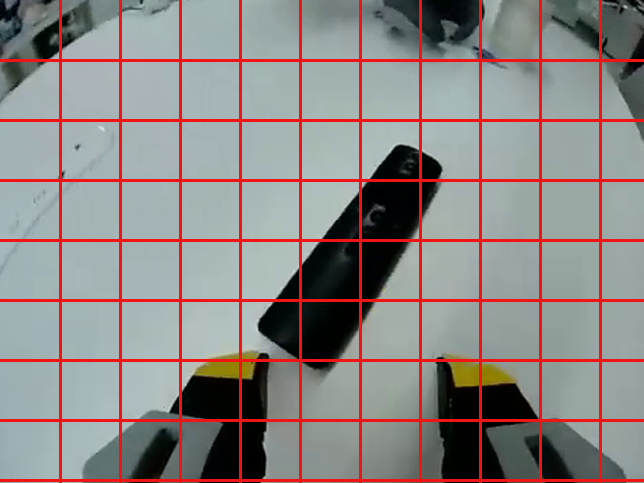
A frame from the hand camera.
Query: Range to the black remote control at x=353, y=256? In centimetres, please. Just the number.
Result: 15
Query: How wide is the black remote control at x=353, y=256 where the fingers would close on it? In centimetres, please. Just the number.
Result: 4
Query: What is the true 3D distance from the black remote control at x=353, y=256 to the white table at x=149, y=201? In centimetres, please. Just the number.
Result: 14
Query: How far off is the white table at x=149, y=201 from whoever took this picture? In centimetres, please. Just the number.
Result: 16
